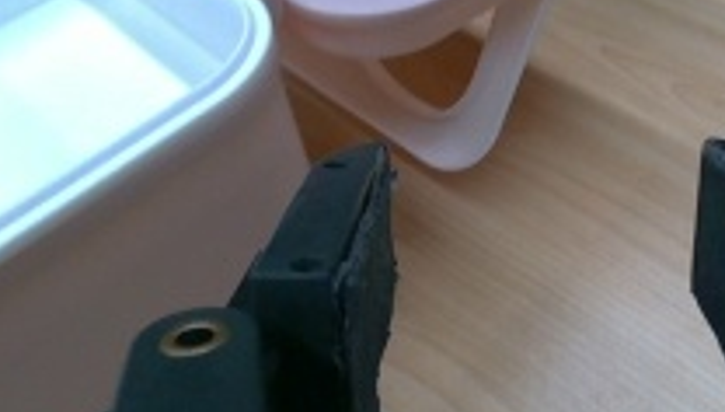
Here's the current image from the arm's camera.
- Is the surface at column 336, row 228 less than 20 cm away from where the picture was taken?
[A] Yes
[B] No
- [A]
- Depth estimate for the surface at column 566, row 385, please.
[A] 24 cm
[B] 48 cm
[C] 95 cm
- [A]
- How far is the surface at column 158, row 36 from where the picture was taken?
[A] 21 cm
[B] 31 cm
- [A]
- Which one is farther, camera-wise: the surface at column 709, row 71 or the surface at column 137, row 61?
[A] the surface at column 709, row 71
[B] the surface at column 137, row 61
- [A]
- what is distance of the surface at column 235, row 116 to the camera
[A] 116 cm
[B] 60 cm
[C] 16 cm
[D] 31 cm
- [C]
